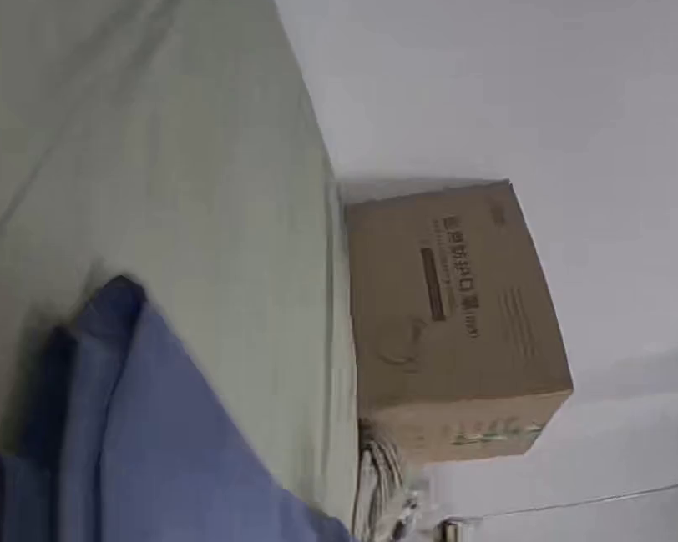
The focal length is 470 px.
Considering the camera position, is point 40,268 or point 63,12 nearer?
point 40,268

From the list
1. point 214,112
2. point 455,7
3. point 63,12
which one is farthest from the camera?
point 455,7

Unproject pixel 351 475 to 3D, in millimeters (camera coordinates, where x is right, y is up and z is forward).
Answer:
(34, -357, 789)

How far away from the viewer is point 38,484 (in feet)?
0.322

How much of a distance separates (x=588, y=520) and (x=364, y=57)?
3.637m

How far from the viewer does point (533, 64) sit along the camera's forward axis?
3.257 feet

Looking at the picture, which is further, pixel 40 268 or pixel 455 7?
pixel 455 7

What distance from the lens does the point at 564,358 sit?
39.47 inches

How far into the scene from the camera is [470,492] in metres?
3.214

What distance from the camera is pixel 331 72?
0.994m

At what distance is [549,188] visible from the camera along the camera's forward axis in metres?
1.312

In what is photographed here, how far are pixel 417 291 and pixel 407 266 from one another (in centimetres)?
7.9

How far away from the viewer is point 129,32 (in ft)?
0.689

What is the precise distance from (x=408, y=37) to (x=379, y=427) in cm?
86.3

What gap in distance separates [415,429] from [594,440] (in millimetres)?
3130

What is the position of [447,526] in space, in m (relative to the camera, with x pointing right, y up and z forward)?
(0.769, -1.568, 2.708)

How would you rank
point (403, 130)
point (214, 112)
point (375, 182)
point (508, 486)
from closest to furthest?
point (214, 112), point (403, 130), point (375, 182), point (508, 486)

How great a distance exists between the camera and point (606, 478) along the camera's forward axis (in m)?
3.119

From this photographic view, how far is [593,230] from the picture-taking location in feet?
4.788

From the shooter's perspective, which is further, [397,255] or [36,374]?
[397,255]

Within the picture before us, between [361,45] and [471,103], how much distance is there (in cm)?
30.2

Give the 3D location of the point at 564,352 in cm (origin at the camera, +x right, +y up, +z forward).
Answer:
(51.8, -16.3, 101.1)

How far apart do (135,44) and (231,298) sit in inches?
6.30
